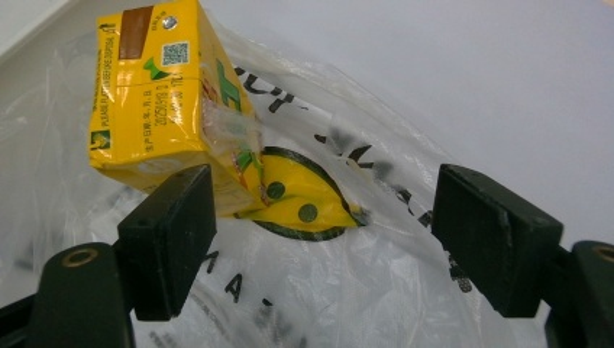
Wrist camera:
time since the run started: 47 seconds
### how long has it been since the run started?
it's been 47 seconds since the run started.

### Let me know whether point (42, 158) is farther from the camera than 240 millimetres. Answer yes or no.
no

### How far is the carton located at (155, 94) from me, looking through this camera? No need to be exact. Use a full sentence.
Seen from the camera, the carton located at (155, 94) lies at a depth of 106 millimetres.

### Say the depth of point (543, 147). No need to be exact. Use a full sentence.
Looking through the camera, point (543, 147) is about 199 millimetres away.

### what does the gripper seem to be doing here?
it seems to be handling a yellow carton at a clear plastic bag, either packing it or taking it out.

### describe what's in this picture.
a yellow carton with a qr code sits with a clear plastic bag that has black lettering and a yellow print, with two dark gripper fingers in the foreground.

